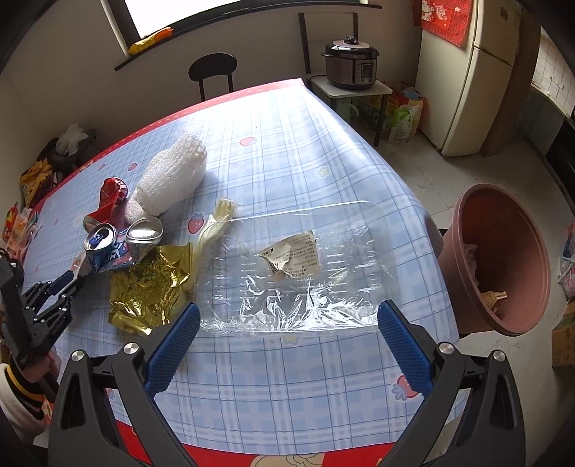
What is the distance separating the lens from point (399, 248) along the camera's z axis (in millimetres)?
179

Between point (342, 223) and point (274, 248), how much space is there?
7.4cm

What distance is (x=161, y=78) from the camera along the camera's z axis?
0.850m

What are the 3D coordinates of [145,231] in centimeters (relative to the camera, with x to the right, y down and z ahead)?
(-16.8, -0.9, 22.7)

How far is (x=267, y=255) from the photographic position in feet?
0.708

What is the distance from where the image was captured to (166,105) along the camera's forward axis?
1010mm

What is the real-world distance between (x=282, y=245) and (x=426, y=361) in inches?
6.56

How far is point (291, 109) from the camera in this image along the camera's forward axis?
35.5 cm

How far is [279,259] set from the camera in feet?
0.688

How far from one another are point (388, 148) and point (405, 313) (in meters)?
1.415

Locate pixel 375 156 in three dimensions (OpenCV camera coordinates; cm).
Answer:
(10.7, -9.9, 23.7)

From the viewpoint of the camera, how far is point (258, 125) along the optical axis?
0.347 m

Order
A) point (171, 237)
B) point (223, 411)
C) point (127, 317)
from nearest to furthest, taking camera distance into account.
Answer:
point (223, 411)
point (127, 317)
point (171, 237)

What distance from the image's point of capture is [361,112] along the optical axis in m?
1.290

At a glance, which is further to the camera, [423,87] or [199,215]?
[423,87]

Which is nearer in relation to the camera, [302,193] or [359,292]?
[359,292]

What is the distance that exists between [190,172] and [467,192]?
414mm
